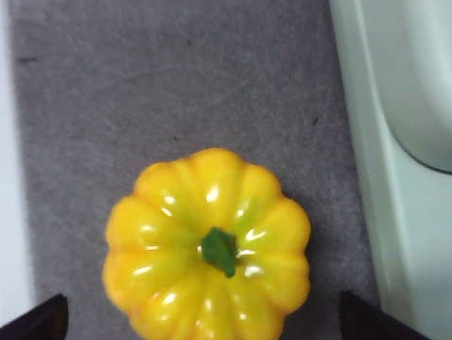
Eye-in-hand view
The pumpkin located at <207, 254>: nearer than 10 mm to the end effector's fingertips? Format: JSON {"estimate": false}
